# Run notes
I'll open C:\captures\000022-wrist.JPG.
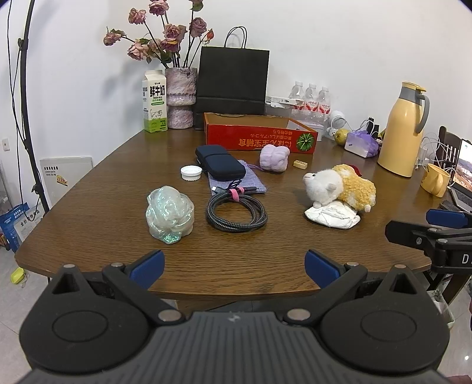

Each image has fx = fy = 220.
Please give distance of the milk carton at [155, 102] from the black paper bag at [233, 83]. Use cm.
28.9 cm
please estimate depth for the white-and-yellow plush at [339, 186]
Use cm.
33.9 cm
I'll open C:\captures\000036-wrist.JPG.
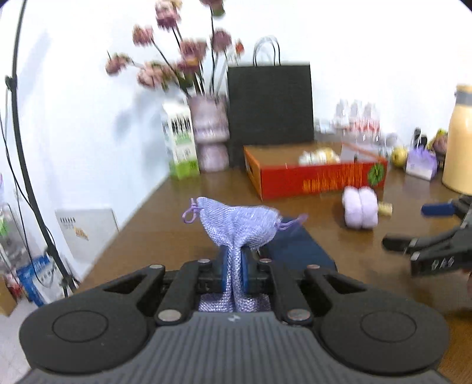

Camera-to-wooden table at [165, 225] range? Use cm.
38.6 cm
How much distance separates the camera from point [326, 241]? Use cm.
29.7 cm
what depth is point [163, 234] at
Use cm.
35.5 cm
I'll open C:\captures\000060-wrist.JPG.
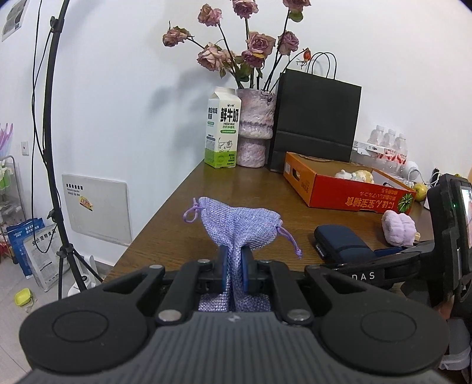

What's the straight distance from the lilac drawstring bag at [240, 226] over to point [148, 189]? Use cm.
77.5 cm
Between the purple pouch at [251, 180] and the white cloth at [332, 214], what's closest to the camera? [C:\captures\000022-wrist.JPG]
the white cloth
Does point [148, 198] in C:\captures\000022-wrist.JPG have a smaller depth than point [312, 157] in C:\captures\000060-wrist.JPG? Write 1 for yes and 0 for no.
1
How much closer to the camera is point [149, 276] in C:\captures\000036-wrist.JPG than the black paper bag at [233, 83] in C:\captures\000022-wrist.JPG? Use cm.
64.5 cm
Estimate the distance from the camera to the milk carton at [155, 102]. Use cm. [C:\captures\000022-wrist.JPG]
69.6 cm
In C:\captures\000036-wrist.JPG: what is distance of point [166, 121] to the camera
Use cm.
58.1 cm
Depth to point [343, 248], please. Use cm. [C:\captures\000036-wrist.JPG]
27.4 cm
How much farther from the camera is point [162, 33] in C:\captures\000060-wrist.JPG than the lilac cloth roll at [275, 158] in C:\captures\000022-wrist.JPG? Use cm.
17.2 cm
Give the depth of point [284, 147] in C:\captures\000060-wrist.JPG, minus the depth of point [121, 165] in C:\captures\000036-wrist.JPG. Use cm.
-15.7 cm
